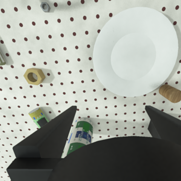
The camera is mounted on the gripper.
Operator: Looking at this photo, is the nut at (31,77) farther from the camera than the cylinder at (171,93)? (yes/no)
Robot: Yes
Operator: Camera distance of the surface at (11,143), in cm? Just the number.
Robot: 32.5
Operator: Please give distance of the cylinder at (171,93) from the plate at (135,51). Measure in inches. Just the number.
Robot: 4.4
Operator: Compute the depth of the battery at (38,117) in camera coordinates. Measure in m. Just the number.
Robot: 0.253
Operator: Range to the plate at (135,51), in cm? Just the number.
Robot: 19.5
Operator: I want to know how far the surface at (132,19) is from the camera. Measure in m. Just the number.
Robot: 0.170
